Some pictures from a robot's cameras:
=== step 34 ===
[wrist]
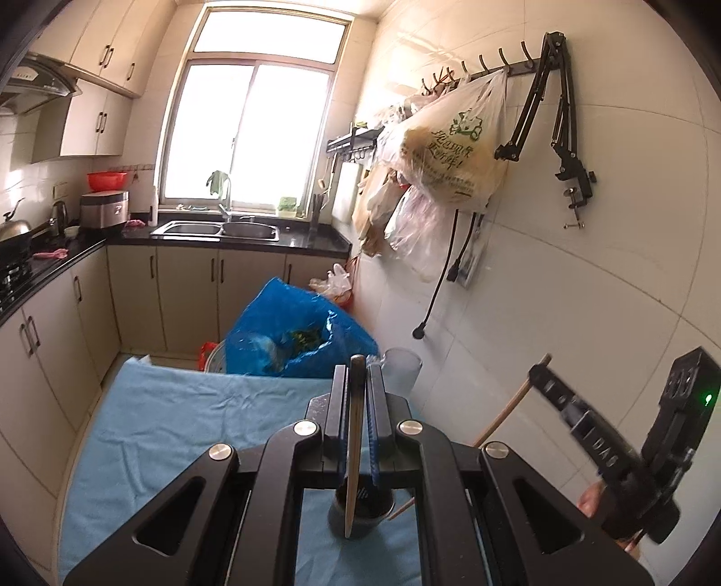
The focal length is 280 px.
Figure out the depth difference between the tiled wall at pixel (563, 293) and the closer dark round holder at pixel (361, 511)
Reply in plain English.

The tiled wall at pixel (563, 293) is 0.081 m farther back.

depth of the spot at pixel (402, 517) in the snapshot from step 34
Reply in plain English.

Its depth is about 0.354 m.

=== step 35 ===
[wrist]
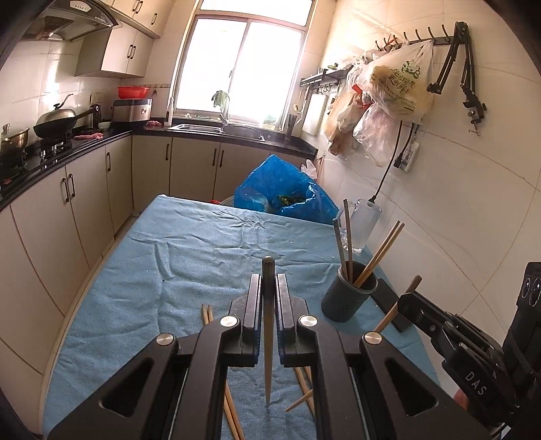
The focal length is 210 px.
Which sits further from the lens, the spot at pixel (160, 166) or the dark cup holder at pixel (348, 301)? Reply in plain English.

The spot at pixel (160, 166) lies farther out.

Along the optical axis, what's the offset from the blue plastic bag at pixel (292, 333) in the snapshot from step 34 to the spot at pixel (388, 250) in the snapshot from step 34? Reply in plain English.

Roughly 0.169 m farther from the camera.

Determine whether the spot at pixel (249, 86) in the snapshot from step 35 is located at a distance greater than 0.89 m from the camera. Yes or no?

Yes.

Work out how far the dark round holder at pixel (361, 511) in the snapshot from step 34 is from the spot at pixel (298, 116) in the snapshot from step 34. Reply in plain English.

Close to 2.121 m.

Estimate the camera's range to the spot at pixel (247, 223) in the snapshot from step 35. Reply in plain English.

Somewhere near 0.592 m.

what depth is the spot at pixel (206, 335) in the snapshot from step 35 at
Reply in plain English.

0.070 m.

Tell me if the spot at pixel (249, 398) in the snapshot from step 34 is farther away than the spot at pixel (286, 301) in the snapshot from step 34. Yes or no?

No.

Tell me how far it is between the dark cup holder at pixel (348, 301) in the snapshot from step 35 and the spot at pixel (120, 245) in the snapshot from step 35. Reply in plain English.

Roughly 0.485 m in a straight line.

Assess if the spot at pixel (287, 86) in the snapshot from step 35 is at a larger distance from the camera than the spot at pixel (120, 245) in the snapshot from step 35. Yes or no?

Yes.

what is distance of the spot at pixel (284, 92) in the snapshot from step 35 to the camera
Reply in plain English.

Somewhere near 1.745 m.

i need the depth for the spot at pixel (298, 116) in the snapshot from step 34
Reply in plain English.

It's about 1.620 m away.

